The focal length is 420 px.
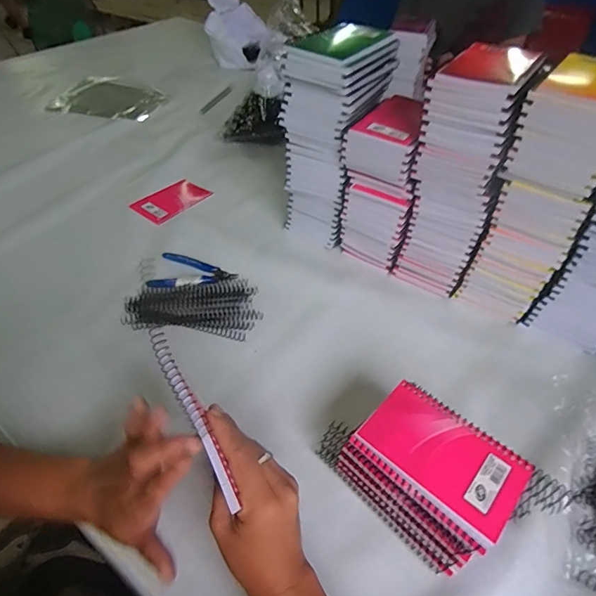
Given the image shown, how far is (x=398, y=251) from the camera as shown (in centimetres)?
59.9

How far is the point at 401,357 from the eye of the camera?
0.518 m

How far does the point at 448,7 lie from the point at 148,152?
96.1cm

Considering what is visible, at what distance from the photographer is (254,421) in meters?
0.451

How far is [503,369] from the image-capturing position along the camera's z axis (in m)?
0.516

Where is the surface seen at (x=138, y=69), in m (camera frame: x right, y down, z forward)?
(-0.449, -0.644, 1.172)

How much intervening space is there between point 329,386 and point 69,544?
0.360 metres

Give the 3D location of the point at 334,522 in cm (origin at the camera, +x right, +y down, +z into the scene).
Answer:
(3.4, 20.9, 38.8)

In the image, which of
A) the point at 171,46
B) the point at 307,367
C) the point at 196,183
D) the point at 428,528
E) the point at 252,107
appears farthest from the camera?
the point at 171,46

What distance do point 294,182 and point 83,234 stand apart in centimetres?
35.7

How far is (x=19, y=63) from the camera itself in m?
1.203

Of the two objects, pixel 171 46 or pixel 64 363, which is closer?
pixel 64 363

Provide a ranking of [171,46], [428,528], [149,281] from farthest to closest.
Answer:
[171,46], [149,281], [428,528]

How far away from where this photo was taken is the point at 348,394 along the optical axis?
1.570ft

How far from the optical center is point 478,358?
1.740 ft

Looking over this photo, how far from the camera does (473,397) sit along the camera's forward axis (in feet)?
1.611

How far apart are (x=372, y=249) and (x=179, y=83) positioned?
33.65 inches

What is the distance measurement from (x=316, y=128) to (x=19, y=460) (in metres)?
0.479

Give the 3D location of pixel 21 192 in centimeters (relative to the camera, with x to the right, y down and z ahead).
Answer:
(-51.6, -19.8, 77.5)

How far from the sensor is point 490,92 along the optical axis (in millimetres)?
409

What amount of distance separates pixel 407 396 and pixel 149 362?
29.7cm

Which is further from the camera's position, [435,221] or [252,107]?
[252,107]

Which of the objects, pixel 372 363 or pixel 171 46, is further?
pixel 171 46
